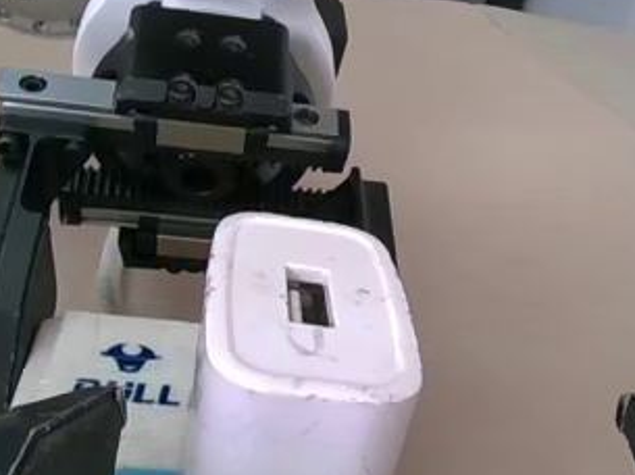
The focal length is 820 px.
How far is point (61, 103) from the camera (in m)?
0.16
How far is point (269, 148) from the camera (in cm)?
16.5
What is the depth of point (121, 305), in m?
0.23
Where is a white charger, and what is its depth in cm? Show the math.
Location: (307, 386)
Edges: (189, 437), (395, 467)
Size in the image = sqrt((395 - 189)^2 + (467 - 437)^2) = 208 px
Physical size: about 2.4 cm
Depth = focal length * physical size / size in the image = 820 * 2.4 / 208 = 9.5 cm
